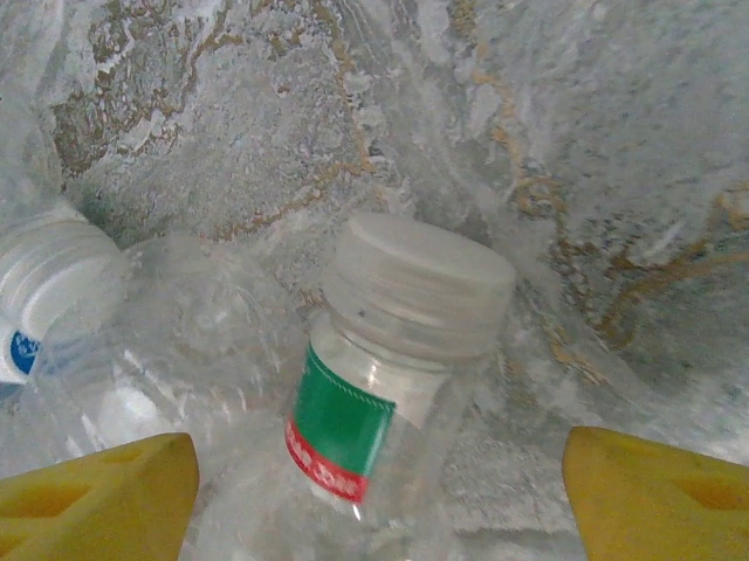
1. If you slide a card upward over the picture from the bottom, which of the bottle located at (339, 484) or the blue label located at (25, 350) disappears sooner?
the bottle
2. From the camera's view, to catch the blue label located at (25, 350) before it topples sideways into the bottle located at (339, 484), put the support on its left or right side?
right
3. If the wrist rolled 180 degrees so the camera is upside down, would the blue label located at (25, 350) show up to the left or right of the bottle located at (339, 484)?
right
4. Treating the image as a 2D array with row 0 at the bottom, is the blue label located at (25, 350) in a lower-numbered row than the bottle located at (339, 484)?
no
